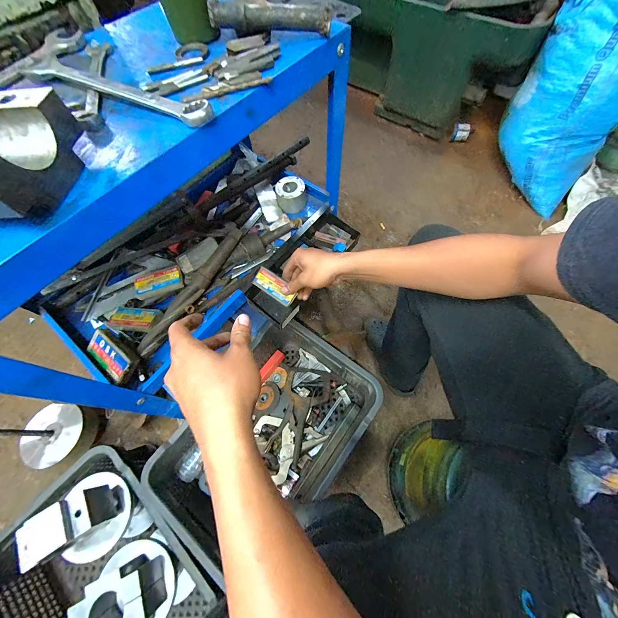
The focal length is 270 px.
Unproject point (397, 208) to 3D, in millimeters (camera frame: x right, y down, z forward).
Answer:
(379, -432, 1138)

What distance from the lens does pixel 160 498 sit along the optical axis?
600mm

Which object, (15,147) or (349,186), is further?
(349,186)

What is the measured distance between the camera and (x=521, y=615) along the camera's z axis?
241 mm

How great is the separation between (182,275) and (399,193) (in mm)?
1044

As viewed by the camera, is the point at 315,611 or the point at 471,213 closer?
the point at 315,611

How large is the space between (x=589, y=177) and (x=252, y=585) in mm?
1643

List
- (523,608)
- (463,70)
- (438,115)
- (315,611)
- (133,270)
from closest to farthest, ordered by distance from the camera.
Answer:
(315,611) < (523,608) < (133,270) < (463,70) < (438,115)

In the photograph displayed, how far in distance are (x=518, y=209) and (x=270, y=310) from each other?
1.167 meters

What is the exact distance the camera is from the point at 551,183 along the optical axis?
1047 mm

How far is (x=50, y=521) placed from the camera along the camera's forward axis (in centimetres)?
49.9

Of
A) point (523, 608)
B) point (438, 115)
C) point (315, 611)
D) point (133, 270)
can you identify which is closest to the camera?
point (315, 611)

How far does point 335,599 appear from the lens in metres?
0.173

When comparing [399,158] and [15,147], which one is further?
[399,158]

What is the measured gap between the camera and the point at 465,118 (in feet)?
4.126

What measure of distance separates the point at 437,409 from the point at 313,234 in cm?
63.1

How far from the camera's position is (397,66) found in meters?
1.236

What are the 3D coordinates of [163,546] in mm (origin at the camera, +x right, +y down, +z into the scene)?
(-315, 516, 576)

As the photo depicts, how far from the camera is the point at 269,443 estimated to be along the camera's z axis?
0.736 meters

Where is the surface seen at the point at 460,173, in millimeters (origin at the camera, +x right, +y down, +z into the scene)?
(682, -608, 1193)

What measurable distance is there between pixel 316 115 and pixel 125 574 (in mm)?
1761

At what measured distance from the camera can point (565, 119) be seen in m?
0.924

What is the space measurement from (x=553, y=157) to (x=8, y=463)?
211.7 cm
